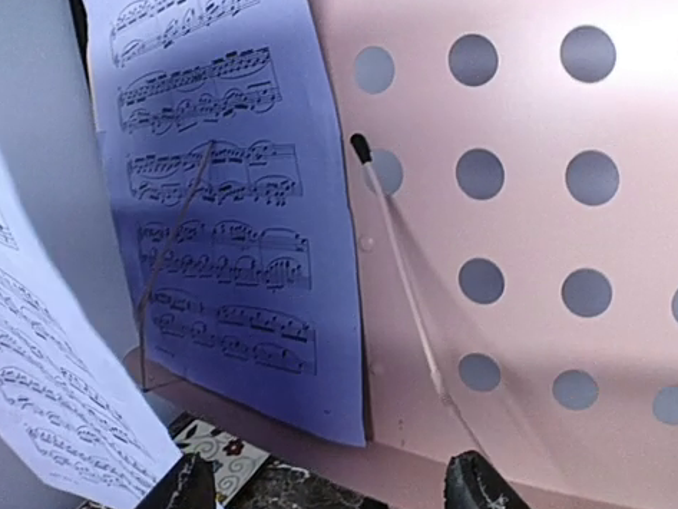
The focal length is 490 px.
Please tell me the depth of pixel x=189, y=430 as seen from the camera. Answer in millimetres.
892 millimeters
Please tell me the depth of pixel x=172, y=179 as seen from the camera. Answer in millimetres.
285 millimeters
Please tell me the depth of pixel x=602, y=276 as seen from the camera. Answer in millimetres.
159 millimeters
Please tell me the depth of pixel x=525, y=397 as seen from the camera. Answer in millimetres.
191 millimeters
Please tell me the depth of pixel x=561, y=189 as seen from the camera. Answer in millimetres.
159 millimeters
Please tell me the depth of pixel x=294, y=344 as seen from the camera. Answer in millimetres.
257 millimeters
